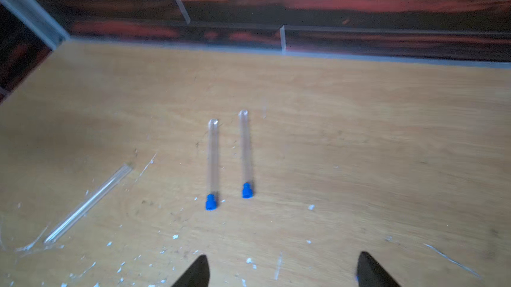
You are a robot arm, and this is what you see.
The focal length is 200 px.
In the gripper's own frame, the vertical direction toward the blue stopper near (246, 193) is down.
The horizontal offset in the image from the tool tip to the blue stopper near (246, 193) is 5.2 centimetres to the left.
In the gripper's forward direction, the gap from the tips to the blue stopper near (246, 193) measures 18.6 centimetres.
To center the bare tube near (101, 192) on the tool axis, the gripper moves 31.2 centimetres to the left and 12.9 centimetres down.
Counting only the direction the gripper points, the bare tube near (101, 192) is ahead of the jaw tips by 21.6 centimetres.
